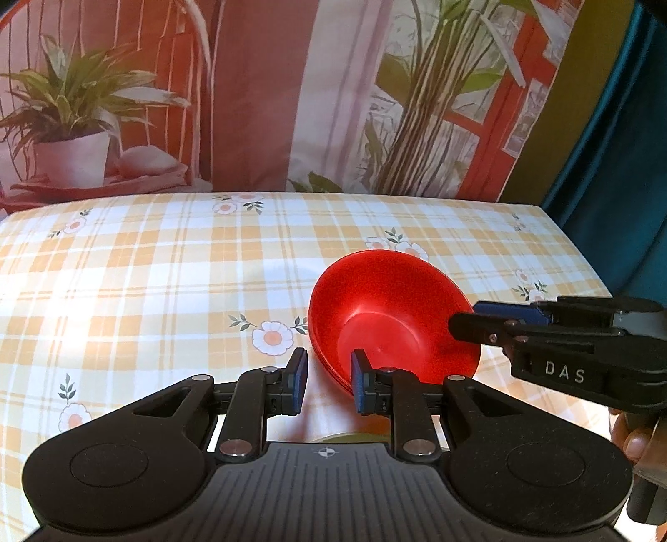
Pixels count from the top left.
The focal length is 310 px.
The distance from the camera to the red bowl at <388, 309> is 233 mm.
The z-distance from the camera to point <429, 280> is 215 mm.
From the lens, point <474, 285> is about 323 mm away.
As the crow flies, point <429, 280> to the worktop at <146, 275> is 242 mm.
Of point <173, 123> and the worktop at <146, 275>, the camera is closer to the worktop at <146, 275>.
